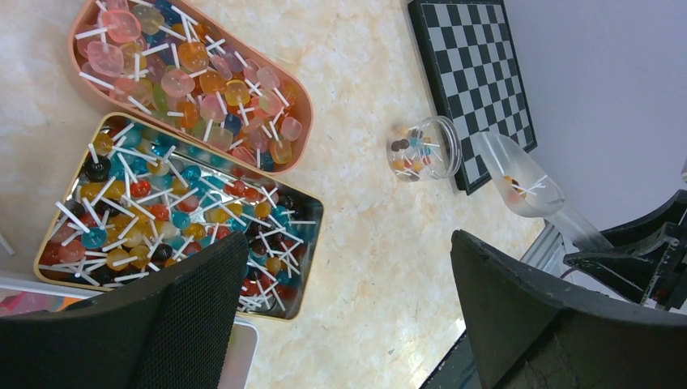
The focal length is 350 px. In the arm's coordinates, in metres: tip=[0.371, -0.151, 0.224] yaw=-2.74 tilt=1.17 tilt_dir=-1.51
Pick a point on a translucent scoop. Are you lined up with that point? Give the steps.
Translucent scoop: at (531, 192)
Going straight down, the gripper lands at: (201, 249)
Offset right in the picture ≈ 0.302 m
Offset up in the picture ≈ 0.066 m
Picture right, in the arm's axes = (cos(yaw), sin(yaw)) = (cos(-2.74), sin(-2.74)) = (-0.920, -0.391)
Picture up, in the arm's axes = (-sin(yaw), cos(yaw)) = (0.391, -0.920)
Move = offset right · picture right + offset up · picture up = 0.302 · (-0.920, -0.391) + 0.066 · (0.391, -0.920) = (-0.252, -0.179) m
New position = tip + move = (0.371, -0.151) + (-0.252, -0.179) = (0.119, -0.330) m
Length of the move = √((-0.252)² + (-0.179)²) = 0.309 m
Lined up (within 0.02 m)? 0.309 ≥ 0.02, so no
